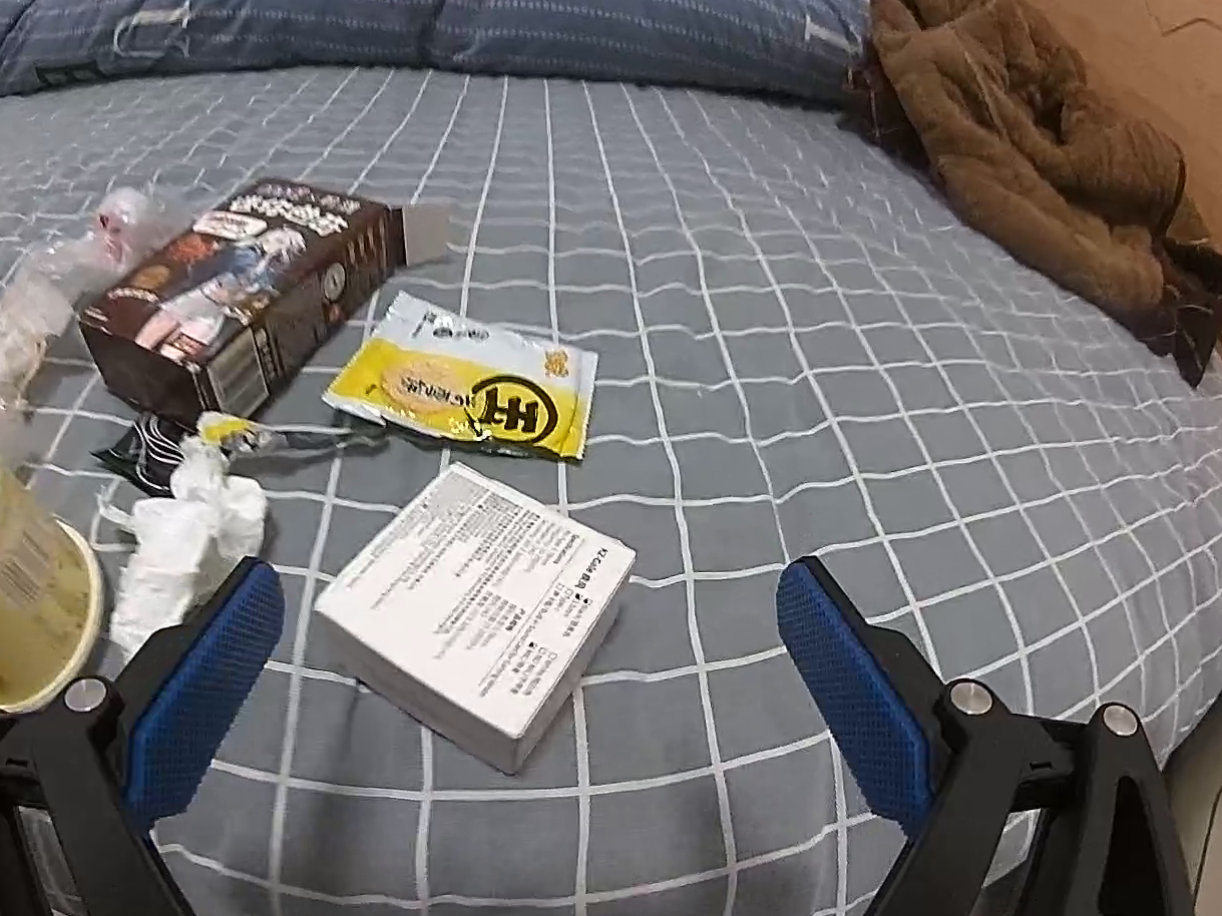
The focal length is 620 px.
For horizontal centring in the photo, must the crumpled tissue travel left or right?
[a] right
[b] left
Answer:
a
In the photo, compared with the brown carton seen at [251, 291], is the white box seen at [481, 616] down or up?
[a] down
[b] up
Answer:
a
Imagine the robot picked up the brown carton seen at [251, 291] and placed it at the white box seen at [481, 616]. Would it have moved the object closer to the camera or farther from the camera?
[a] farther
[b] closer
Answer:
b
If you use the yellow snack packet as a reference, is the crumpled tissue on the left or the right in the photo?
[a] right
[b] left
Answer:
b
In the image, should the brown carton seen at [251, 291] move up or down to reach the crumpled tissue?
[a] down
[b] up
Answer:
a
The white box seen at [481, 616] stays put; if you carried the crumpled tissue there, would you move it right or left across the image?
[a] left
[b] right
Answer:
b
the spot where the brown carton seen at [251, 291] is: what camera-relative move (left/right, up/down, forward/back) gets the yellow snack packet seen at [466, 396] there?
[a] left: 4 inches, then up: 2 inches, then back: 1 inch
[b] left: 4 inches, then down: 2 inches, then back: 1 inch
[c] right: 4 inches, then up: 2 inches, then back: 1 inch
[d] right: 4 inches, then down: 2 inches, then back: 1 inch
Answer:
a
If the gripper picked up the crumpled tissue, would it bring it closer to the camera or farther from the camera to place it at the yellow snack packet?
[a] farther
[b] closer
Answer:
a
